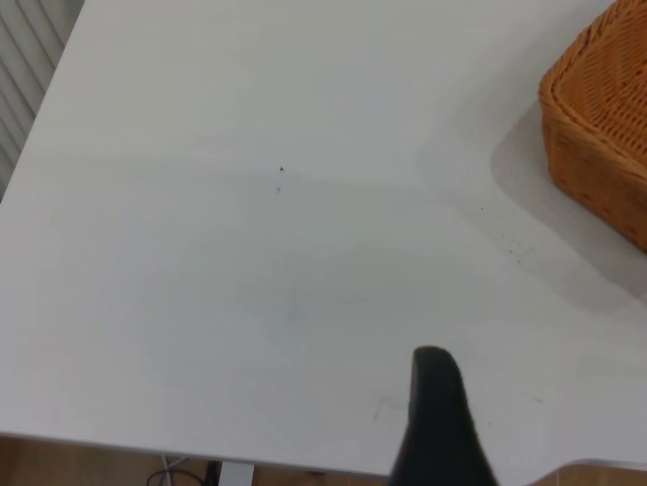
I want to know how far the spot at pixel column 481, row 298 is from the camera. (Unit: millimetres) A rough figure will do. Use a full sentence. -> The depth at the spot at pixel column 481, row 298 is 435 mm.
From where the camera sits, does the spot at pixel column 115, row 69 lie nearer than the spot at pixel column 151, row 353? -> No.
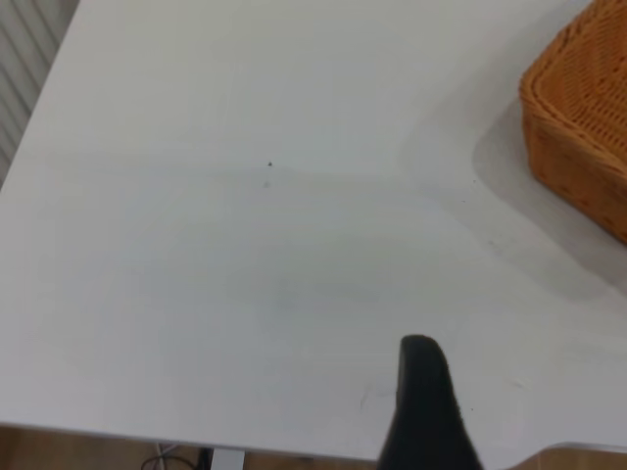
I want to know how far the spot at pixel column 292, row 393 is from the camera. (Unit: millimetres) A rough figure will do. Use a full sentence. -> The depth at the spot at pixel column 292, row 393 is 388 mm.
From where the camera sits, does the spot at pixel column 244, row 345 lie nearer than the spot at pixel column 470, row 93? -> Yes.
